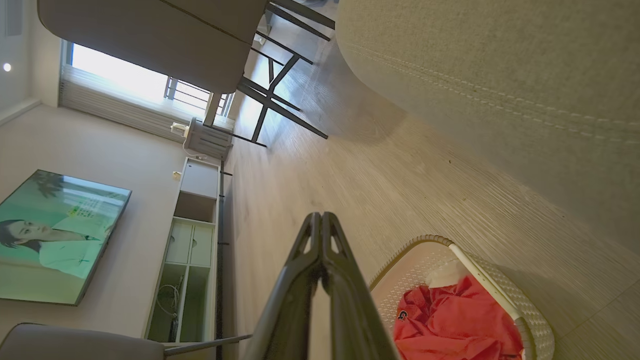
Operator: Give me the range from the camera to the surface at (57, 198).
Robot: 2.21 m.
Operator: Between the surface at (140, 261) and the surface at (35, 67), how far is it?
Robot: 2.81 m.
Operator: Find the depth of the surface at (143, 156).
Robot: 3.11 m.
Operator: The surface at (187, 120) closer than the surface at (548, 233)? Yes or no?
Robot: No.
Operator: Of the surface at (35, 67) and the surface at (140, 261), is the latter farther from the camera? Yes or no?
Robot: No.
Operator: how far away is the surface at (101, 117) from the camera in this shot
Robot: 3.28 m.
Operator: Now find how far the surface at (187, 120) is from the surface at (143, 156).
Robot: 0.73 m.
